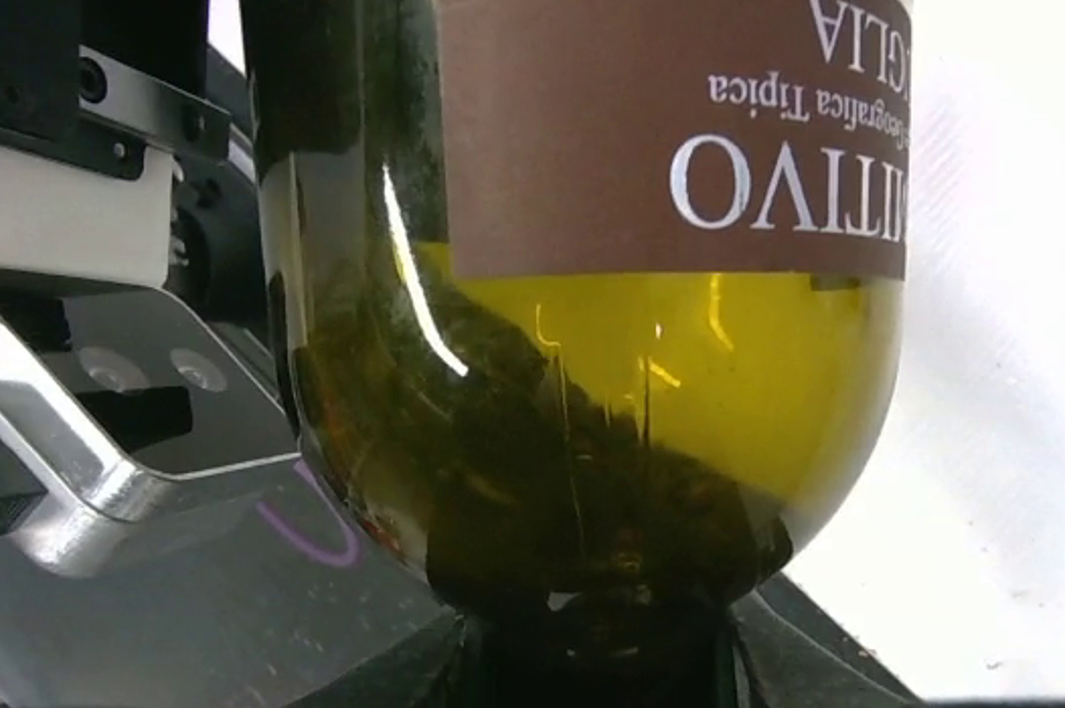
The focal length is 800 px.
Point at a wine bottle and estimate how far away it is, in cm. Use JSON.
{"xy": [584, 211], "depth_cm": 8.2}
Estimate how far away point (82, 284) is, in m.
0.134
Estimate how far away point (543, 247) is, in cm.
8.2
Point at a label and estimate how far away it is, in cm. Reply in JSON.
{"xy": [646, 118], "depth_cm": 8.1}
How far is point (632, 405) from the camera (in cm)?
8.7
